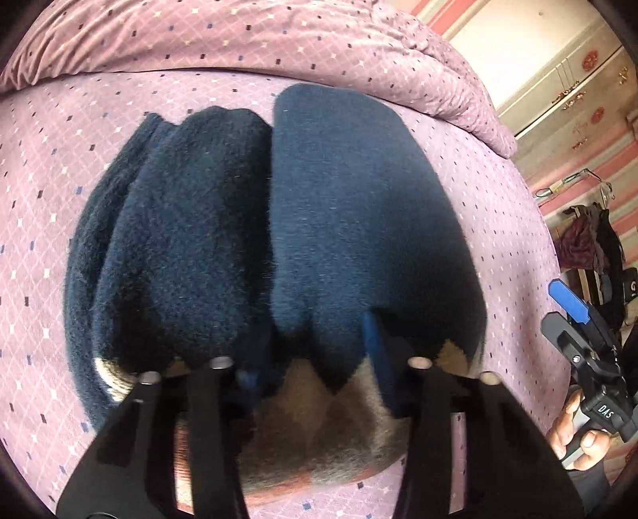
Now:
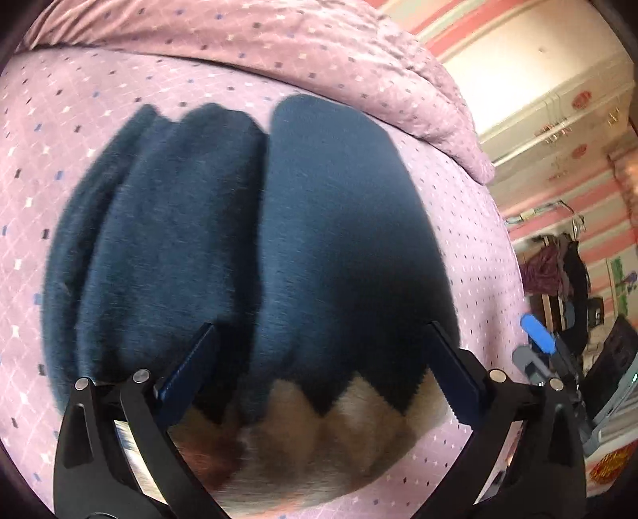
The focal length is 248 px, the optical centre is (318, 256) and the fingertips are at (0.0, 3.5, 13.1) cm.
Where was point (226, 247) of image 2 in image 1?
[235, 230]
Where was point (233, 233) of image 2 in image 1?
[241, 217]
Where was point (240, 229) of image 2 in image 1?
[247, 213]
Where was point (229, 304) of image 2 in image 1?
[240, 283]
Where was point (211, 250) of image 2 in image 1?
[219, 232]
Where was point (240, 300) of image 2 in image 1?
[248, 279]
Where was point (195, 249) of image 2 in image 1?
[203, 232]
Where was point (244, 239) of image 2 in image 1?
[252, 222]
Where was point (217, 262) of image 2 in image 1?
[226, 244]
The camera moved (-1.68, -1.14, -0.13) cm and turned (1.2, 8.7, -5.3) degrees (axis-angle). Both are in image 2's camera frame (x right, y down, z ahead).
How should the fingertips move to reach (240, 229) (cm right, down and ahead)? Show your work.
Match in image 1: (247, 213)
Lens distortion: small
Corrected for the turn = (247, 213) rotated by (-1.2, -8.7, 5.3) degrees = (209, 208)
Shift in x = 209 - 240 = -31 px
Pixels from centre = 209 - 318 = -109 px
Depth = (focal length * move right - pixels from centre * move ahead) / shift = (248 * (-1.68) - (-109) * (-0.13)) / (-31) = (-416.64 - 14.17) / (-31) = -430.81 / (-31) = 13.9 cm
Right of the camera ≈ -4.6 cm
Down from the camera ≈ -1.5 cm
Offset = (right, down, depth) - fingertips = (-4.6, -1.5, 13.9) - (0.0, 3.5, 13.1) = (-4.6, -5.0, 0.8) cm
Between the fingers? no
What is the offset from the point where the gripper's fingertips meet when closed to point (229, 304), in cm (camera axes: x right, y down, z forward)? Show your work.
Match in image 1: (240, 283)
Lens distortion: small
Corrected for the turn = (240, 283) rotated by (-1.2, -8.7, 5.3) degrees = (193, 281)
Shift in x = 193 - 229 = -36 px
Pixels from centre = 193 - 318 = -125 px
Depth = (focal length * move right - pixels from centre * move ahead) / shift = (248 * (-1.68) - (-125) * (-0.13)) / (-36) = (-416.64 - 16.25) / (-36) = -432.89 / (-36) = 12.0 cm
Right of the camera ≈ -4.6 cm
Down from the camera ≈ 2.5 cm
Offset = (right, down, depth) - fingertips = (-4.6, 2.5, 12.0) - (0.0, 3.5, 13.1) = (-4.6, -1.0, -1.1) cm
Between the fingers? maybe
